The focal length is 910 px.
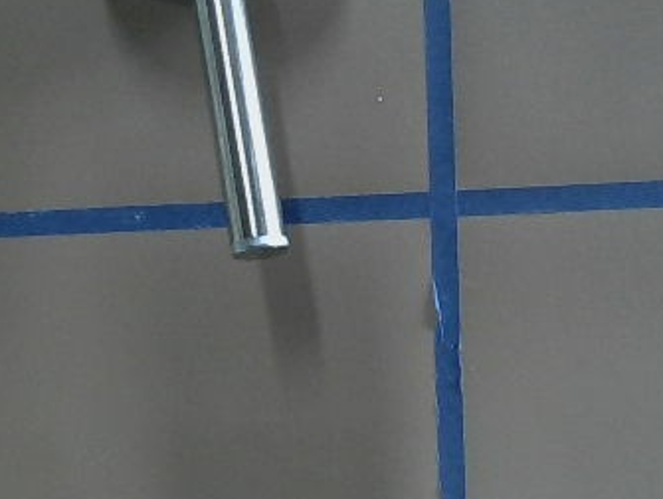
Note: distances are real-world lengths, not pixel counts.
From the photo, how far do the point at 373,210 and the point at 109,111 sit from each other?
0.110 m

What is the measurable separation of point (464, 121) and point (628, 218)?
71 mm

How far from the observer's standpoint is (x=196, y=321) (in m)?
0.356

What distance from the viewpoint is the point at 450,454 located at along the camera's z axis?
13.24 inches

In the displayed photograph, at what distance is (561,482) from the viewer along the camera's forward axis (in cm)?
32.9

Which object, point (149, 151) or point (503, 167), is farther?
point (149, 151)

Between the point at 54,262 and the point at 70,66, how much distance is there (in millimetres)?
77

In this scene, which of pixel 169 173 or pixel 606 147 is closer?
pixel 606 147

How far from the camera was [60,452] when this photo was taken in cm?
36.3

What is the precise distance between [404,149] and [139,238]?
0.108 m

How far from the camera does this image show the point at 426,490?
0.337 meters

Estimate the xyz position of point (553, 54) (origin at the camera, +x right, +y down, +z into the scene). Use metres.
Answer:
(0.082, -0.073, 0.337)

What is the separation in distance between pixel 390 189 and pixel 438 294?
43 millimetres

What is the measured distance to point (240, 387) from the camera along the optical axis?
1.153 ft

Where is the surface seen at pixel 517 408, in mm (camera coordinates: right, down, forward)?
(69, 59, 333)

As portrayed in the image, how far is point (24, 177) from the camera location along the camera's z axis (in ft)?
1.216

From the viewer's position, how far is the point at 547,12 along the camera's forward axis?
33.8 centimetres

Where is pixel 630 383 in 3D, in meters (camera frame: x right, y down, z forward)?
(0.109, 0.049, 0.326)

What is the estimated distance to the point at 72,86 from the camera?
0.369 meters

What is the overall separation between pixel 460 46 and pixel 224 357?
5.82 inches

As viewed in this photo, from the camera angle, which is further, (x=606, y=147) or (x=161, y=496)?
(x=161, y=496)
